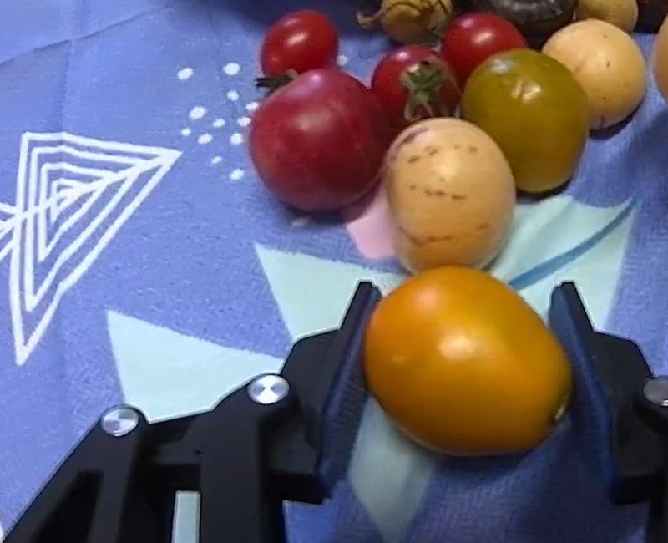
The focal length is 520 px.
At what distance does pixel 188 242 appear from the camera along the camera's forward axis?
15.6 cm

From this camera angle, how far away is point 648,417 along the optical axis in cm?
6.9

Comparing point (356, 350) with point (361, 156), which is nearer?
point (356, 350)

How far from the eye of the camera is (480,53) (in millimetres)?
151

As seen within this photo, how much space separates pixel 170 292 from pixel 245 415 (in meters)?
0.076

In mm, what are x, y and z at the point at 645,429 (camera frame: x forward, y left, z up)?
(69, -47, -28)

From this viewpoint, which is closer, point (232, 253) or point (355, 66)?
point (232, 253)

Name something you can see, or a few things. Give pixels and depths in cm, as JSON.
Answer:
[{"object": "orange tomato", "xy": [466, 362], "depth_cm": 9.1}]

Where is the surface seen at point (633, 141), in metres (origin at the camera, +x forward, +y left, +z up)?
(0.145, -0.098, 0.041)

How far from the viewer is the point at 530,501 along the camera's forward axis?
0.106 m

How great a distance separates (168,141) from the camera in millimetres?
177

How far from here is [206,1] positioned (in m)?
0.213

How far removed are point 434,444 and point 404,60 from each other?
10.8 cm

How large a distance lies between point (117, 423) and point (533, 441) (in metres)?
0.077

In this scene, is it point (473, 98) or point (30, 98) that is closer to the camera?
point (473, 98)

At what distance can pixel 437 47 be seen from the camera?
0.575 feet

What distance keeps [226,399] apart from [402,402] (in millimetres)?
34

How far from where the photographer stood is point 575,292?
10.4 cm
